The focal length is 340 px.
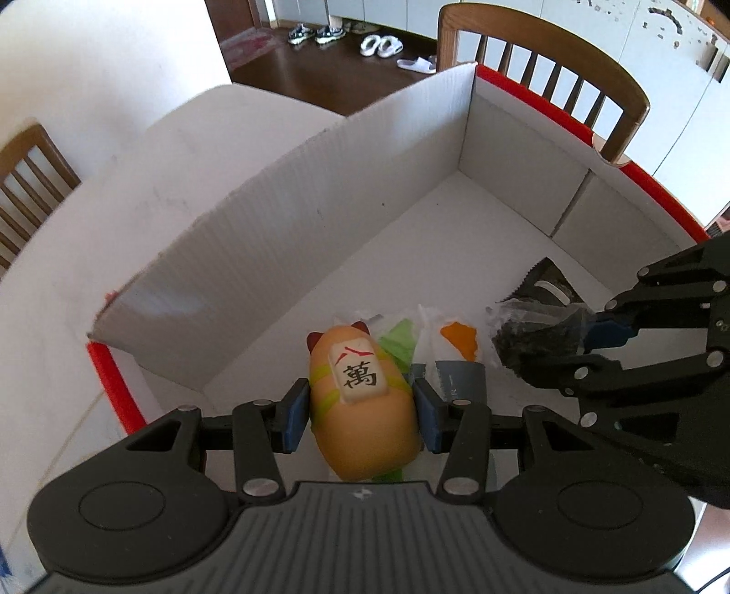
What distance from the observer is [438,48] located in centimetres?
56.0

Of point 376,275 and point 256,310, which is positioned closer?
point 256,310

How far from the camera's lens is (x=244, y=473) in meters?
0.07

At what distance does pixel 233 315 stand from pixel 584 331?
186 millimetres

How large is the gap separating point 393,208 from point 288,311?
0.10 m

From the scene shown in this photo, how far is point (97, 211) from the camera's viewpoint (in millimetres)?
291

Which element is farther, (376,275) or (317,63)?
(317,63)

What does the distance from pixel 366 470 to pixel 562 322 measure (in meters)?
0.11

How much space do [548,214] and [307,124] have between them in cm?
24.5

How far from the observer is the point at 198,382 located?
0.20m

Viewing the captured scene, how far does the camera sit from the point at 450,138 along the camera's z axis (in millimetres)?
228

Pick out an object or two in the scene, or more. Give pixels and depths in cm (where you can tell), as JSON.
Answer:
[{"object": "orange cat-shaped toy", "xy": [363, 411], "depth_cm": 12.4}, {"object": "white table", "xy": [59, 283]}, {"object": "white box", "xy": [320, 220], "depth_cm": 18.9}]

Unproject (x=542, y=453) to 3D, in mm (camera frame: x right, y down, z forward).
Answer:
(43, 35, 68)

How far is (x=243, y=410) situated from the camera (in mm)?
100

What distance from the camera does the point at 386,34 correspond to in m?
1.66

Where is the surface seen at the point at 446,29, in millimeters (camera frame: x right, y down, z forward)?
(167, -552, 505)

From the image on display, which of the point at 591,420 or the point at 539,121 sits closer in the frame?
the point at 591,420

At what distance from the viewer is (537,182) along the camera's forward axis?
0.708 ft
